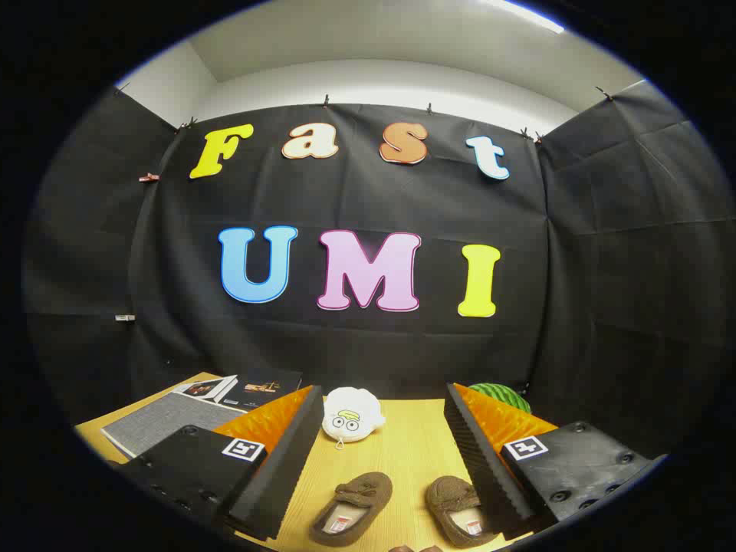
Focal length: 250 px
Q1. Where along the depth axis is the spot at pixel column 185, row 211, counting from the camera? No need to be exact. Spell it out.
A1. Eighty-eight centimetres

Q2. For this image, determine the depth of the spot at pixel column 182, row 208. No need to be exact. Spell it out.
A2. Eighty-eight centimetres

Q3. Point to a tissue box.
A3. Can't see any tissue box

